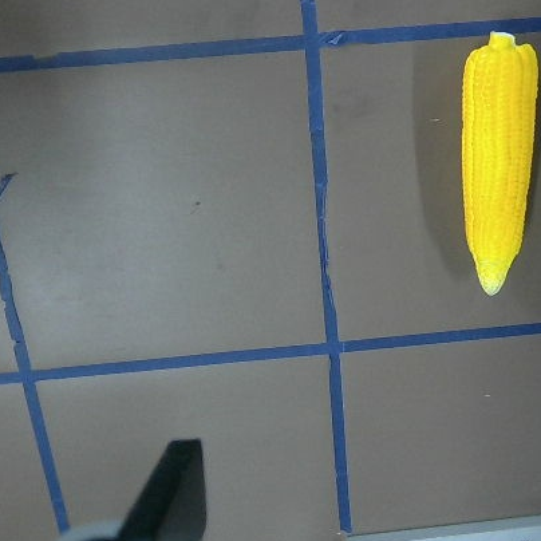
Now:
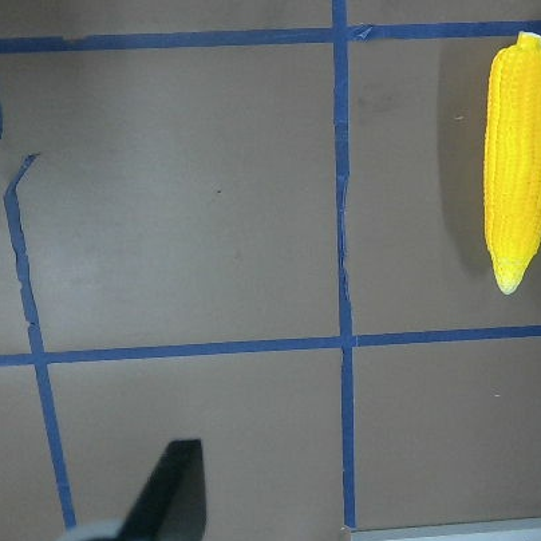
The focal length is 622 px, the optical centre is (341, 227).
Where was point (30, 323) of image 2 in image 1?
[15, 342]
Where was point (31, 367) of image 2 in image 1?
[19, 385]
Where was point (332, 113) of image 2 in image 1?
[307, 120]
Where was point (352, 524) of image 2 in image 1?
[348, 528]
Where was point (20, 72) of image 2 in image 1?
out of view
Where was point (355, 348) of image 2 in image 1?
[342, 354]
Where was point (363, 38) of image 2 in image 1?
[334, 44]
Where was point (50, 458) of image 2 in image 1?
[43, 475]
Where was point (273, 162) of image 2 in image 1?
[251, 172]
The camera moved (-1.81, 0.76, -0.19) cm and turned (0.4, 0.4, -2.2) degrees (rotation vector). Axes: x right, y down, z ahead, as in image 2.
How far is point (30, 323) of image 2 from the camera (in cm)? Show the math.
In image 1: (15, 342)
Lens distortion: small
Corrected for the turn = (15, 342) rotated by (-0.4, -0.4, 2.2) degrees = (5, 334)
Shift in x = 5 - 30 = -25 px
Pixels from centre = 5 - 341 = -336 px
Depth = (focal length · move right - pixels from centre · move ahead) / shift = (622 · (-1.81) - (-336) · (-0.19)) / (-25) = (-1125.82 - 63.84) / (-25) = -1189.66 / (-25) = 47.6 cm
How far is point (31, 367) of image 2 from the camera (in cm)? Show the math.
In image 1: (19, 385)
Lens distortion: small
Corrected for the turn = (19, 385) rotated by (-0.4, -0.4, 2.2) degrees = (7, 378)
Shift in x = 7 - 31 = -24 px
Pixels from centre = 7 - 341 = -334 px
Depth = (focal length · move right - pixels from centre · move ahead) / shift = (622 · (-1.81) - (-334) · (-0.19)) / (-24) = (-1125.82 - 63.46) / (-24) = -1189.28 / (-24) = 49.6 cm
